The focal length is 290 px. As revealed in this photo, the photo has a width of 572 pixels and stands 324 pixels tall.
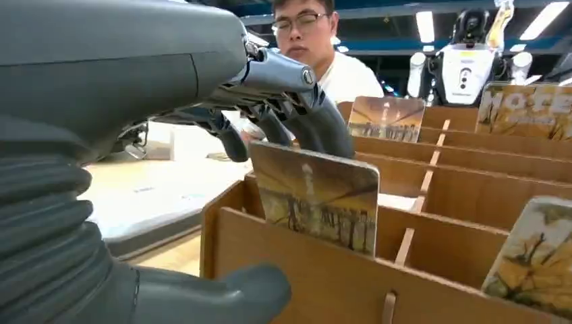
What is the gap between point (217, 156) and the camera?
687mm

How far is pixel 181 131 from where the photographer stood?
2.021 feet

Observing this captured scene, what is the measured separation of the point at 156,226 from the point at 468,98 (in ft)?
6.601

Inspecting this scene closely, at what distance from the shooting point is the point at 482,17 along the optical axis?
1780 millimetres

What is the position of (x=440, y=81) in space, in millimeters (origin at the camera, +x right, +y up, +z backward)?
(987, 526, -1850)

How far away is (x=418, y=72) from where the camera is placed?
1.885m

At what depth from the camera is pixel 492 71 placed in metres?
1.737

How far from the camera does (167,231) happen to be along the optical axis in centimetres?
24.6

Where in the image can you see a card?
(316, 196)

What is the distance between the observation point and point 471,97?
5.778 ft

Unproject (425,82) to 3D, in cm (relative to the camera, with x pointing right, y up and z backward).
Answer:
(91.9, 53.2, -190.6)

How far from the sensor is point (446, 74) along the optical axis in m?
1.822
